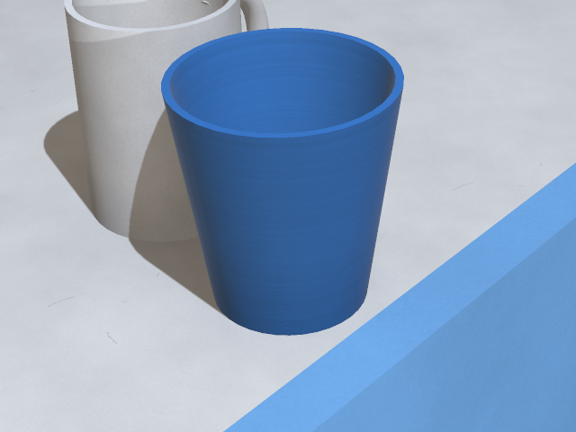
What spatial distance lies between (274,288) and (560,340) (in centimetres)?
22.8

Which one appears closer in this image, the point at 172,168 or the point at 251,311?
the point at 251,311

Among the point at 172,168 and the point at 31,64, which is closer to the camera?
the point at 172,168

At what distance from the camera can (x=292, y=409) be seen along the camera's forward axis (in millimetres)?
198

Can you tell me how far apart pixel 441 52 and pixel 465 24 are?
3.8 cm

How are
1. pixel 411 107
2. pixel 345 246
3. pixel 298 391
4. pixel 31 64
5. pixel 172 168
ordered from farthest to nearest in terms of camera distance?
pixel 31 64
pixel 411 107
pixel 172 168
pixel 345 246
pixel 298 391

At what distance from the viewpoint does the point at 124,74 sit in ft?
1.659

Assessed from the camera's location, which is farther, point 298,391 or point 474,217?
point 474,217

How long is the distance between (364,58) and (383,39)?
221 mm

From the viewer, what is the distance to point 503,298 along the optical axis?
0.749 ft

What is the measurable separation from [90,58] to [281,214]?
0.113 m

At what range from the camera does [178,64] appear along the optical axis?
0.478 m

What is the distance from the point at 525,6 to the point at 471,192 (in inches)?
7.99

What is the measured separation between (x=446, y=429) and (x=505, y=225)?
0.127 ft

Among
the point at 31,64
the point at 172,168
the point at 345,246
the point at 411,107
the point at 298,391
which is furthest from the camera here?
the point at 31,64

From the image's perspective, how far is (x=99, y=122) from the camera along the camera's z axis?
52.5cm

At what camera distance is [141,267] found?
20.88 inches

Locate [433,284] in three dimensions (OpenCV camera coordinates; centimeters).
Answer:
(2.5, 1.2, 22.4)

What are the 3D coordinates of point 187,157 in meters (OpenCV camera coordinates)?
(-0.035, -0.021, 0.457)

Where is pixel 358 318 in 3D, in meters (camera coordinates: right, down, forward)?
(0.027, 0.039, 0.498)

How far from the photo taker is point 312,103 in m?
0.510

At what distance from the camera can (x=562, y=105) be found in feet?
2.085

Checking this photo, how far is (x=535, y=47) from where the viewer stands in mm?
691
